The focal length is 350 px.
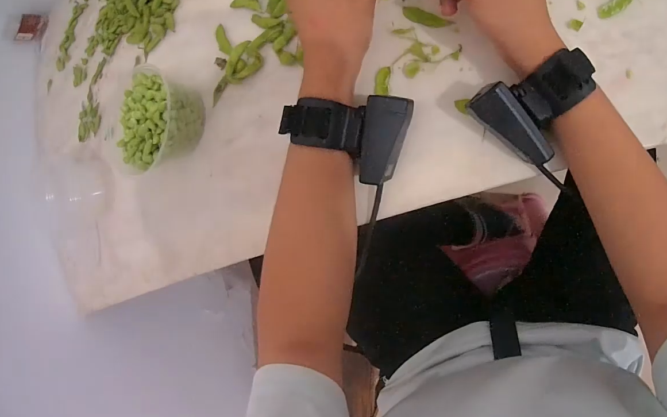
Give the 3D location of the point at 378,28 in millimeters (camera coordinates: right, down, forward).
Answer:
(32, -161, 286)

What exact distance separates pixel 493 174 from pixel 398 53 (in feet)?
0.431

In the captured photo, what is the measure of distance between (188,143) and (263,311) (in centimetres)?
19.3

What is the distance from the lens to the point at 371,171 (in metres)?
0.268

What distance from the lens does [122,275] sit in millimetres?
477

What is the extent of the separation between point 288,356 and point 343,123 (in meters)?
0.190

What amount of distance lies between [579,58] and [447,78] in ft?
0.365

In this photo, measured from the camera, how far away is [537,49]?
0.188m

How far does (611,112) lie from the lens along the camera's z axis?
184 mm

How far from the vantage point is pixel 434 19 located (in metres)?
0.261

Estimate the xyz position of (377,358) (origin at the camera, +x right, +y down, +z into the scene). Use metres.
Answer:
(0.060, 0.223, 0.491)

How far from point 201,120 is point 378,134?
21.2cm

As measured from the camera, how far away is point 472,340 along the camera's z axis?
1.225ft

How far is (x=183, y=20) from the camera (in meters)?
0.364

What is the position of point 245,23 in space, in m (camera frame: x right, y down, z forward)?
(-0.101, -0.192, 0.328)

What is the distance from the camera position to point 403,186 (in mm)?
295

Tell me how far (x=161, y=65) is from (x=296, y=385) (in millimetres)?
391

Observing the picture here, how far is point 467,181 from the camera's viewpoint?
0.910 ft
